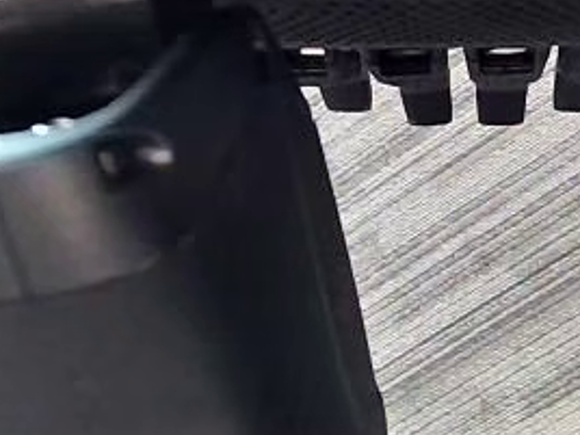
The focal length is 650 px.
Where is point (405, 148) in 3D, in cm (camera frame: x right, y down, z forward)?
(11.5, -6.9, 63.8)

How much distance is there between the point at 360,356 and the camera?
79 millimetres

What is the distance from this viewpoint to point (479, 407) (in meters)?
0.57

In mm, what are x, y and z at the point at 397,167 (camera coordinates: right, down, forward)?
(106, -50, 640)

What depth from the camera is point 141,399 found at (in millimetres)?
53

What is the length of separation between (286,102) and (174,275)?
24mm

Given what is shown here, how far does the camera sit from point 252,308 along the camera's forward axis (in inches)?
2.18

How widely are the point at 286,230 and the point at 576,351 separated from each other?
1.797 ft

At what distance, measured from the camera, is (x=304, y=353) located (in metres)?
0.06

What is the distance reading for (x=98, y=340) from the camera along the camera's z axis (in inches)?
2.02

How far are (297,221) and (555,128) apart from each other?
563 mm

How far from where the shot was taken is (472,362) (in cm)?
57.9

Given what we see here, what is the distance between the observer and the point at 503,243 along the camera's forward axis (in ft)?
1.89

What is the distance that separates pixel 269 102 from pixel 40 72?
1.8 centimetres

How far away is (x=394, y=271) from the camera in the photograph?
62.7 centimetres

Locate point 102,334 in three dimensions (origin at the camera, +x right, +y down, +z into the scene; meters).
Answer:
(-0.013, 0.008, 0.051)
